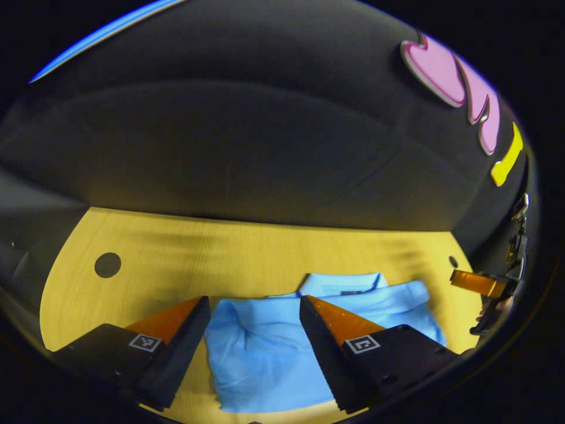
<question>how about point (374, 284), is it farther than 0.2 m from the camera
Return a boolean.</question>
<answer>True</answer>
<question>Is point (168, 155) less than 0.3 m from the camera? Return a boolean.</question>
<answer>True</answer>
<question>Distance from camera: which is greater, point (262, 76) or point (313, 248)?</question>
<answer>Point (313, 248).</answer>
